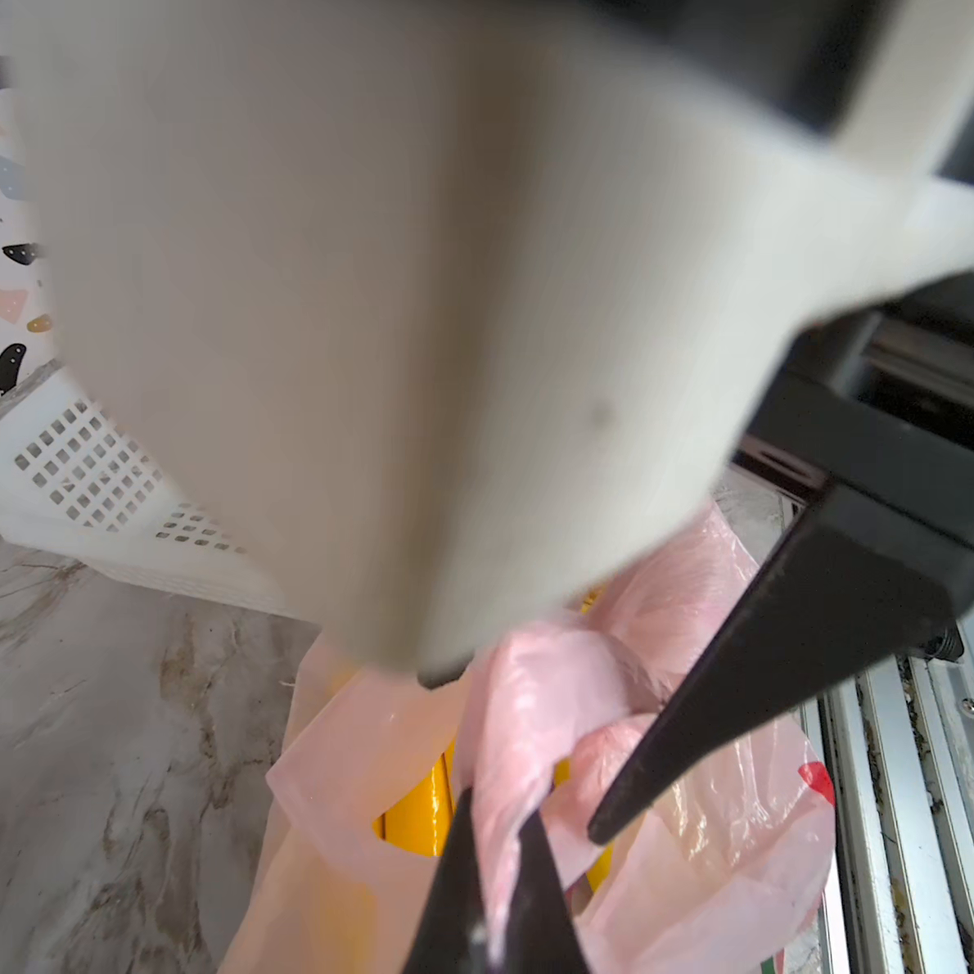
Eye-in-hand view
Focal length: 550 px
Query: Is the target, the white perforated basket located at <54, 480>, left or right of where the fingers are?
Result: left
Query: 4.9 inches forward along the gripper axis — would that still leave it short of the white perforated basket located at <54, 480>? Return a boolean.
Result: True
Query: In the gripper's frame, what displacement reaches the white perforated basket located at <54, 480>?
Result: Left: 11.2 inches / down: 2.3 inches / forward: 10.1 inches
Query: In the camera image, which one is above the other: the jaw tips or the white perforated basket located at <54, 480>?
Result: The white perforated basket located at <54, 480>
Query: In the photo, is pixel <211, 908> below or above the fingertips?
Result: Below
